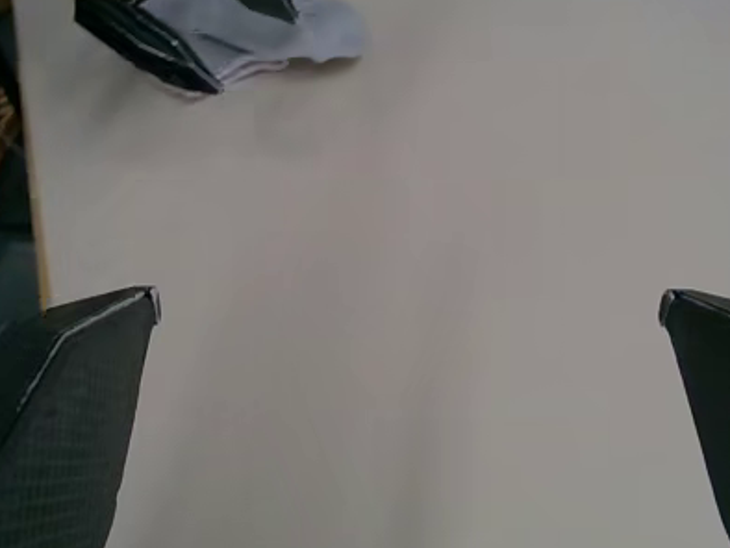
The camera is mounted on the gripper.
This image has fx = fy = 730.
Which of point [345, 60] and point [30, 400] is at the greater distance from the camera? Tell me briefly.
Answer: Between point [345, 60] and point [30, 400], the object deeper in the scene is point [345, 60].
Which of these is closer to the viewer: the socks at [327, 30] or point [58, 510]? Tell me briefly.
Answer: Of the socks at [327, 30] and point [58, 510], the lower depth value goes to point [58, 510].
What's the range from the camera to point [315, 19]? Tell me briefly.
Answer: Relative to the camera, point [315, 19] sits at a depth of 0.46 m.
